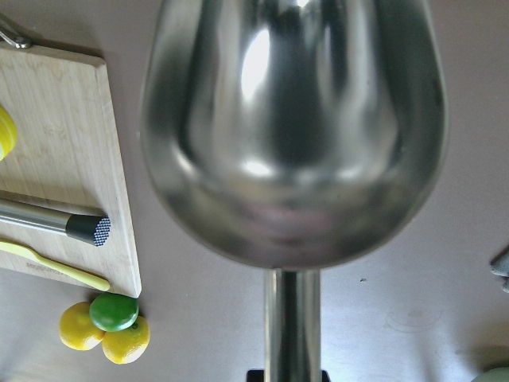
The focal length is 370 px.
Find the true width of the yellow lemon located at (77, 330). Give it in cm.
5.2

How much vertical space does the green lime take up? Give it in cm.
4.9

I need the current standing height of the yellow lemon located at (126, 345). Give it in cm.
6.3

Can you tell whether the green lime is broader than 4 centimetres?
yep

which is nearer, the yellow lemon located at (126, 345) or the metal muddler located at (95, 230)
metal muddler

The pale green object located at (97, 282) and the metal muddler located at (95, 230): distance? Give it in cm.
13.2

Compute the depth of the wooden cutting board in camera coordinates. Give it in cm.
35.0

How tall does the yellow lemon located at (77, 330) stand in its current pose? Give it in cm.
6.1

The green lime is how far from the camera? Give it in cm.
49.5

